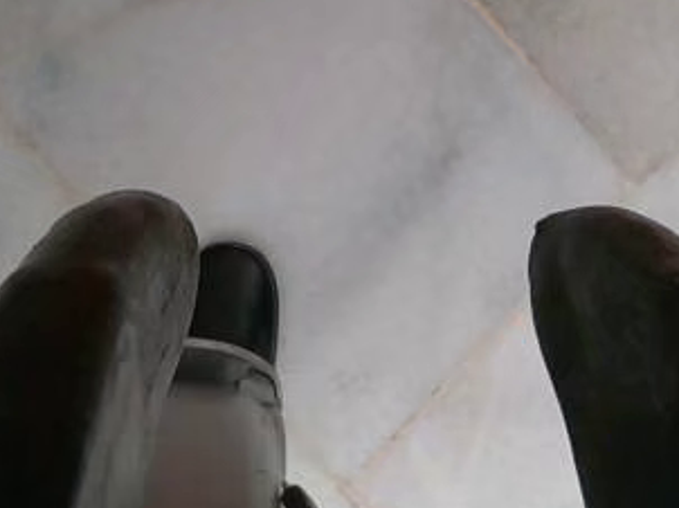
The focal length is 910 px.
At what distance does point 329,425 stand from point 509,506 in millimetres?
138

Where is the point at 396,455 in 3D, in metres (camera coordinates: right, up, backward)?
(0.039, -0.138, -0.649)

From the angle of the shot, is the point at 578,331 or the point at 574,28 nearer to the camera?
the point at 578,331

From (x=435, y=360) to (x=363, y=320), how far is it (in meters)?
0.057

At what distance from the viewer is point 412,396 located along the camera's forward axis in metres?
0.643

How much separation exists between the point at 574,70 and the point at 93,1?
333 mm

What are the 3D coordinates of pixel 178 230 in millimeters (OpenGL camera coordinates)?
(-18, 3, -100)

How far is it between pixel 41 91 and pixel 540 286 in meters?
0.573

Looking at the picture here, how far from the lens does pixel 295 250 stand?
63.0 cm

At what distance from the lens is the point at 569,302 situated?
0.093 m

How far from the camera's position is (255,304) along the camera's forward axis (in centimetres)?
60.1

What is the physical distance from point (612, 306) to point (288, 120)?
1.796 feet

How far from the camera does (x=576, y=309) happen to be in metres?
0.091

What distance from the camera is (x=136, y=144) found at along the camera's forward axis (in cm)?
62.0

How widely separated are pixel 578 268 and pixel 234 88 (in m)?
0.544

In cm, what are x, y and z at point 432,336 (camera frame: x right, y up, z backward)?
(6.3, -5.5, -63.8)

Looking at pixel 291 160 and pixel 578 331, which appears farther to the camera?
pixel 291 160

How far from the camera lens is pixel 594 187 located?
631 mm

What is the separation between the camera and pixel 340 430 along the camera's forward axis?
64.6 centimetres

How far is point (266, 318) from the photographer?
1.991 ft
